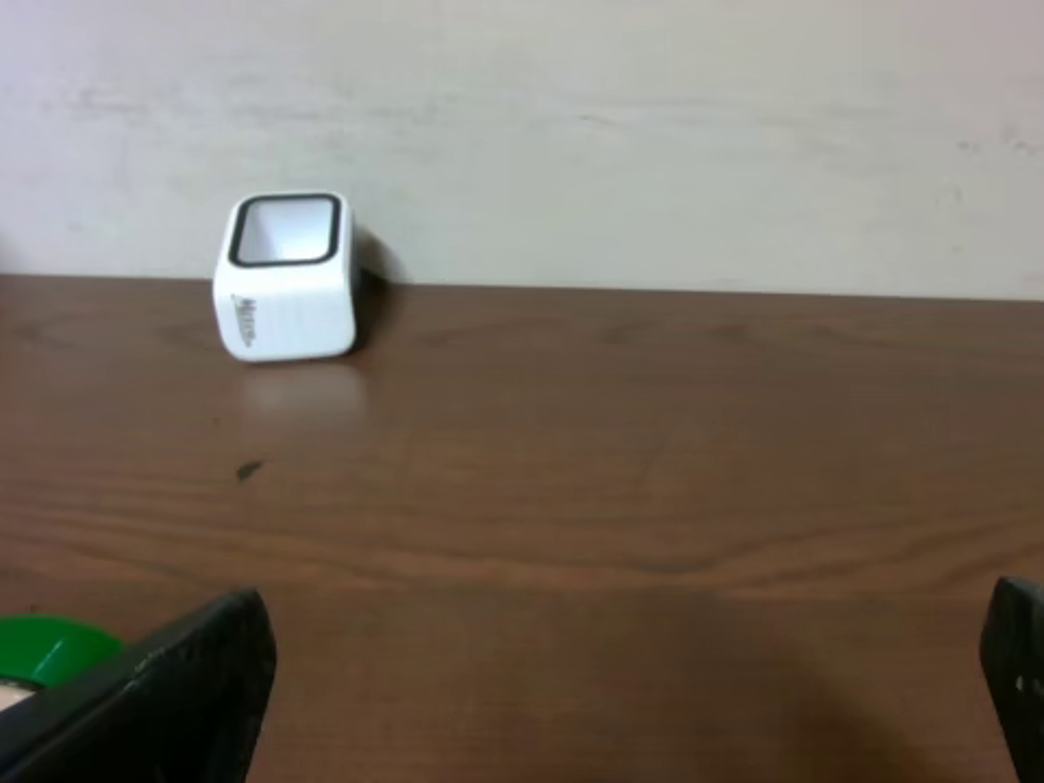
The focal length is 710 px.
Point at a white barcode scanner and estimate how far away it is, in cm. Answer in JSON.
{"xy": [286, 264], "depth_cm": 47.6}
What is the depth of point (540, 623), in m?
0.30
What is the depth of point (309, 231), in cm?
50.7
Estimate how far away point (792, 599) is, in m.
0.31
